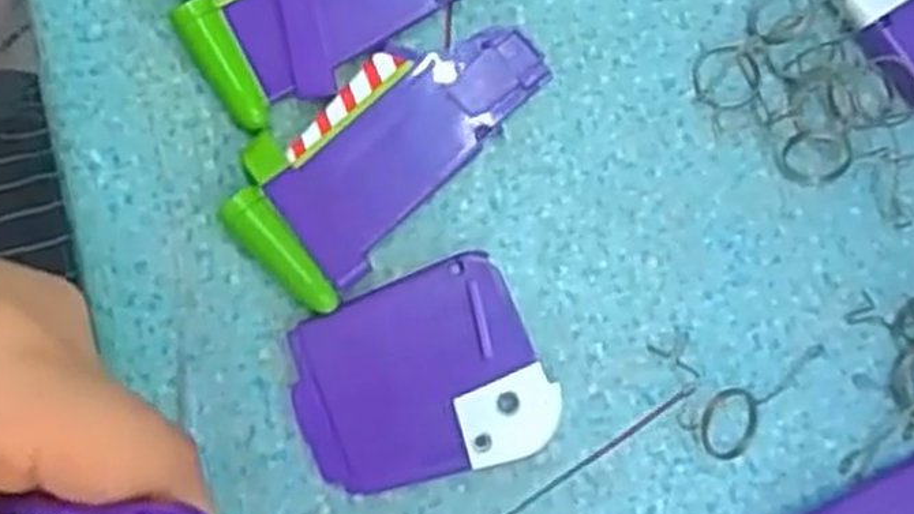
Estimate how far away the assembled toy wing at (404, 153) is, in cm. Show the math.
Opposite edges: (517, 29), (278, 285)
Real size: about 9.3 cm
Size in pixels = sqrt((517 - 278)^2 + (285 - 29)^2) = 350 px
Focal length: about 1080 px
Depth = focal length * real size / size in pixels = 1080 * 9.3 / 350 = 28.7 cm
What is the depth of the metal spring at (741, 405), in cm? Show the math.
Opposite edges: (687, 414), (824, 355)
Real size: about 3.9 cm
Size in pixels = sqrt((824 - 687)^2 + (414 - 355)^2) = 149 px
Depth = focal length * real size / size in pixels = 1080 * 3.9 / 149 = 28.3 cm
